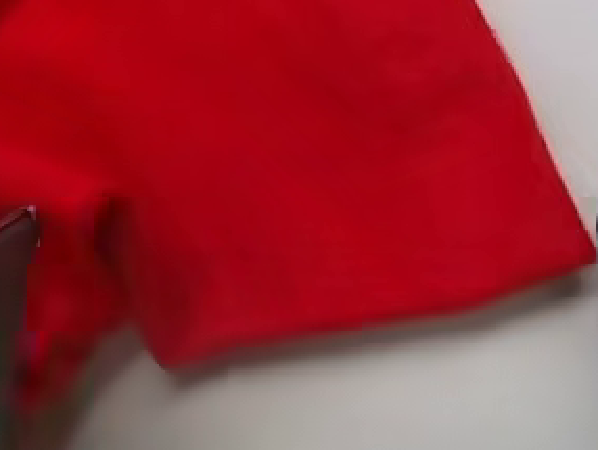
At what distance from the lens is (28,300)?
0.326 ft

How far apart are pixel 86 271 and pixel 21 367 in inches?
0.54

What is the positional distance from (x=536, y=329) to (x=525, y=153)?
2.2 centimetres

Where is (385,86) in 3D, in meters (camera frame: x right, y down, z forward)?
(0.010, -0.017, 0.101)

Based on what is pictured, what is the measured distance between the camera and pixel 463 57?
0.100 metres

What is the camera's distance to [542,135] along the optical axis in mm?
101

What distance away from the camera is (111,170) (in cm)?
10.3

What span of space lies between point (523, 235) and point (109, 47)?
58 mm

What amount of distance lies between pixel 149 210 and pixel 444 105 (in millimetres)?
38

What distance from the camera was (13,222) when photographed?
0.086 m

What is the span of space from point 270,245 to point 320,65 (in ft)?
0.077

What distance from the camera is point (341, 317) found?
0.320 feet

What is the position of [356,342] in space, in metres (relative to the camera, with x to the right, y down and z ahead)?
(0.007, 0.014, 0.101)

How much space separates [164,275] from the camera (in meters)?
0.101

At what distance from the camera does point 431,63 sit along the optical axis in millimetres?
100

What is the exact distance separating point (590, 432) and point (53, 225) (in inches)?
2.73

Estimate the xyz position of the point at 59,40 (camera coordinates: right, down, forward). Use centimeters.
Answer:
(-3.3, -2.5, 10.9)

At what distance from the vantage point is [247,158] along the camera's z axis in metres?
0.103
